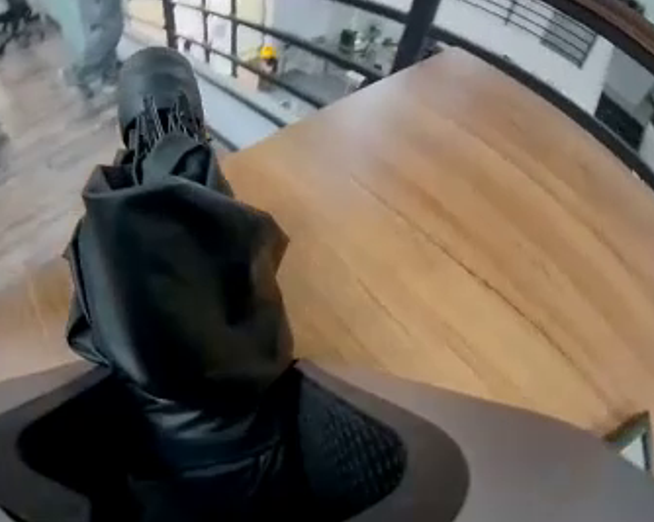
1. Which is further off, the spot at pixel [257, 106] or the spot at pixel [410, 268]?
the spot at pixel [257, 106]
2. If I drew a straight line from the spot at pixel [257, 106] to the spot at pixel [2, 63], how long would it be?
284.7 centimeters
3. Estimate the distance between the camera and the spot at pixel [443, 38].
60.9 centimeters
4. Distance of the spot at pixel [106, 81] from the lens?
123.6 centimeters
